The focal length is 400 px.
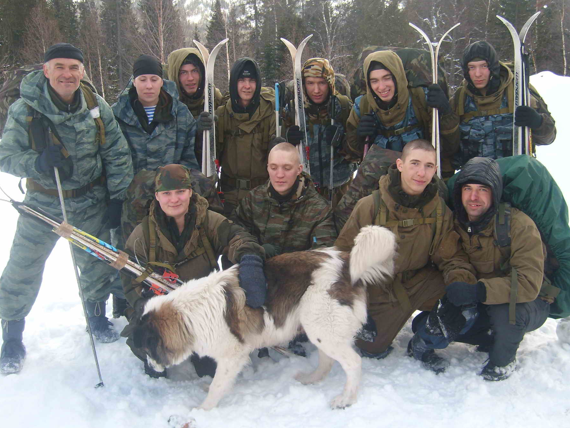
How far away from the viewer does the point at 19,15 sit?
92.2 ft

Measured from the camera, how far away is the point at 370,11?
80.1ft

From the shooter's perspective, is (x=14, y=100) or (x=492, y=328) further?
(x=14, y=100)

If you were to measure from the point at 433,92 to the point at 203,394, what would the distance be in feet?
10.4

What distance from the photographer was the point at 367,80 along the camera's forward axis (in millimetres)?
3777

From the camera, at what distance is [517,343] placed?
9.05ft

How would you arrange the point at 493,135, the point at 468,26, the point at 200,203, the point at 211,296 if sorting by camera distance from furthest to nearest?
the point at 468,26
the point at 493,135
the point at 200,203
the point at 211,296

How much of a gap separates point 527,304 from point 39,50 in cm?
2841

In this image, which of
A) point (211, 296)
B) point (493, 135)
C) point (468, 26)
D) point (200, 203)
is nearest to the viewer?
point (211, 296)

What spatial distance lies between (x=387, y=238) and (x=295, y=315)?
821 millimetres

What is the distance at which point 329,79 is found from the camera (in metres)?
4.46

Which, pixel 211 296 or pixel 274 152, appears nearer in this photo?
pixel 211 296

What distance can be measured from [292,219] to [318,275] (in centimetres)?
92

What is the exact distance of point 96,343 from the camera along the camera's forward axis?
346 cm

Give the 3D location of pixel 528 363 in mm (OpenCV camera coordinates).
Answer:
(1772, 1090, 2878)

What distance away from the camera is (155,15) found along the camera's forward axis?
69.5 ft

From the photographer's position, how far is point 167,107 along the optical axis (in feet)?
12.3

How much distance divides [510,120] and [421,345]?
7.48 ft

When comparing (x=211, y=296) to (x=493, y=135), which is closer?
(x=211, y=296)

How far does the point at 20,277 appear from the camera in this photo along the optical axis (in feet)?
10.4

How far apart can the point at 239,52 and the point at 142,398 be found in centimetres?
2361

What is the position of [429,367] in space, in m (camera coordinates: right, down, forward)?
(1.08, 1.15, 2.96)

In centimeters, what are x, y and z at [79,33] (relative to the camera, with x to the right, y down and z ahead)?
(-1449, -1266, 2822)
